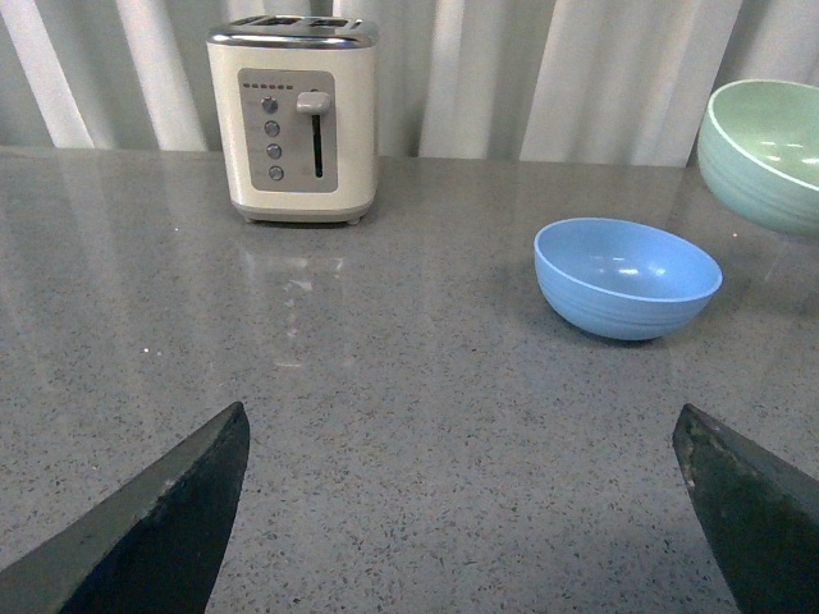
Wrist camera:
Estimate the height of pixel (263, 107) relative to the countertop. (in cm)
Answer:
It's 12.3 centimeters up.
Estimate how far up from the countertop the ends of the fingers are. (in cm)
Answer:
The tips are 14.1 centimeters up.
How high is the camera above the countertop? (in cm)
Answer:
The camera is at 21.3 centimeters.
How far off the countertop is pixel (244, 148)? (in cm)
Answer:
It's 8.5 centimeters up.
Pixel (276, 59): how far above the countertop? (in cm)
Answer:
Its height is 16.1 centimeters.
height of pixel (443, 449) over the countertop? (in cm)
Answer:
Its height is 0.0 centimeters.
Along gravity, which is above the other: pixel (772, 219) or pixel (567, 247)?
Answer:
Pixel (772, 219) is higher.
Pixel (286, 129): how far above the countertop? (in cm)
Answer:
Its height is 10.4 centimeters.
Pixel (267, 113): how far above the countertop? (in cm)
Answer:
Its height is 11.7 centimeters.
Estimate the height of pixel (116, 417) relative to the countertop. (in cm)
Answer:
Its height is 0.0 centimeters.
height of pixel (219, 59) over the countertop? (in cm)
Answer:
It's 16.0 centimeters up.
